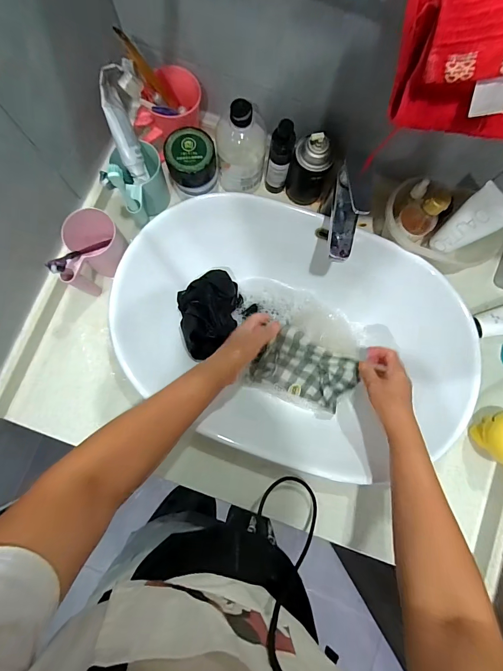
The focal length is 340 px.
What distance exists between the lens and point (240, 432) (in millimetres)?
546

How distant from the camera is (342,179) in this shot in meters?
0.484

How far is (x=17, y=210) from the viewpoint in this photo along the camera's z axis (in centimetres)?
43.5

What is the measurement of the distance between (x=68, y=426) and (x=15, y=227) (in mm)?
309

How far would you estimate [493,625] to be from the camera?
0.299 m

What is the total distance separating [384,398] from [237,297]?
313 mm

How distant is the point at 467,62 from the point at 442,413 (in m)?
0.460

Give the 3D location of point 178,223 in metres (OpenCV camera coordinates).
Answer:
(-0.123, -0.189, 0.566)

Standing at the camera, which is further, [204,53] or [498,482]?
[498,482]

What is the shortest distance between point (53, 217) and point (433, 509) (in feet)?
2.066

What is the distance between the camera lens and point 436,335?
0.557 m

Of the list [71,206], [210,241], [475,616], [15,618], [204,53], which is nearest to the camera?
[15,618]

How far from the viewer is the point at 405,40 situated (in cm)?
26.5

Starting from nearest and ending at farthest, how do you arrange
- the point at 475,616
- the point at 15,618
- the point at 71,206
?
the point at 15,618, the point at 475,616, the point at 71,206

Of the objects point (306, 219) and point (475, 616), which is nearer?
point (475, 616)

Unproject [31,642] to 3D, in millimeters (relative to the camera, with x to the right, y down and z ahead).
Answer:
(-130, 182, 199)

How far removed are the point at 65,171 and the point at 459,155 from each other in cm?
58.7

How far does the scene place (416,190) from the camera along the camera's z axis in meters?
0.535

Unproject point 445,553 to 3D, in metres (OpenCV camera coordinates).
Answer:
(0.196, 0.220, 0.340)

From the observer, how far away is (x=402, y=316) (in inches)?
23.43

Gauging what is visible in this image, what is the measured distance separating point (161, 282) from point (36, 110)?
26.8cm

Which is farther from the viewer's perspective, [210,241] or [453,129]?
[210,241]

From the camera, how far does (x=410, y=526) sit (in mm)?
371
